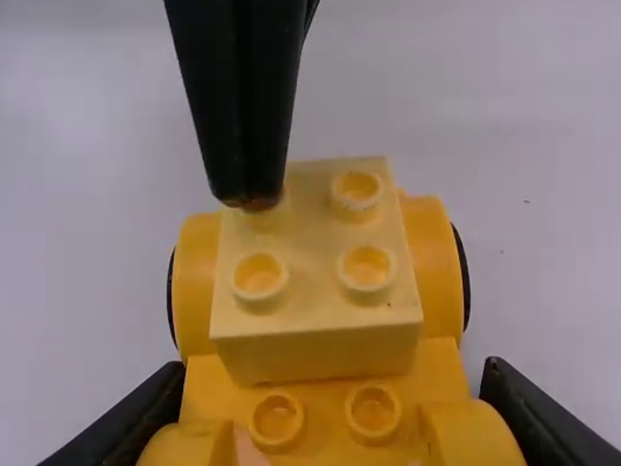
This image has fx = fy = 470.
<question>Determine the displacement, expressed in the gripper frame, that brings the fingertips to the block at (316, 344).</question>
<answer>Left 0.3cm, up 2.2cm and back 1.2cm.</answer>
